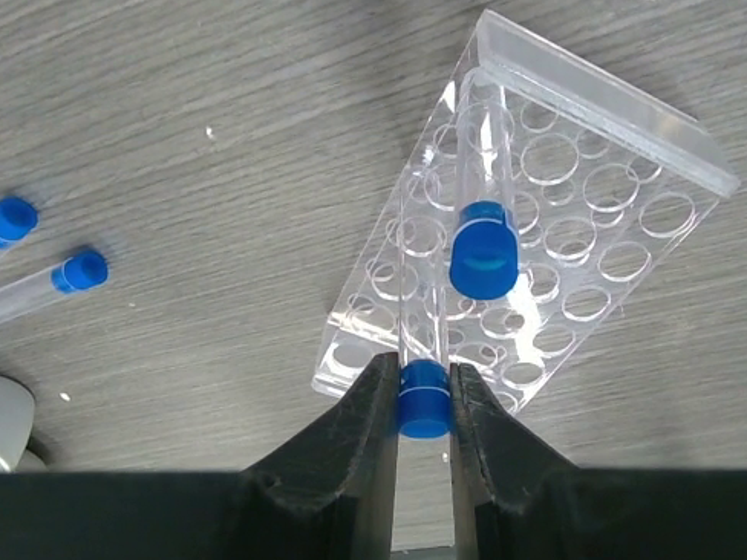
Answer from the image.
Prompt: Would shifting the blue cap near (423, 400) to the right, in the camera's view, reduce its clearance from the blue-capped tube near (11, 219)?
(1) no
(2) yes
Response: 1

Prompt: If you convert top-origin pixel y to y-up coordinates using y' = height - y, which has the smaller y', the blue cap near (423, 400) or the blue-capped tube near (11, 219)?
(1) the blue-capped tube
(2) the blue cap
Response: 2

Prompt: If this photo were printed on thin paper and held up to a light, would the blue cap near (423, 400) look to the left or right of the blue-capped tube near (11, 219) when seen from the back?
(1) left
(2) right
Response: 1

Prompt: If a background remover erased everything farther away than the nearer of the blue-capped tube near (11, 219) and the blue cap near (423, 400), would the blue-capped tube near (11, 219) survive?
(1) yes
(2) no
Response: 2

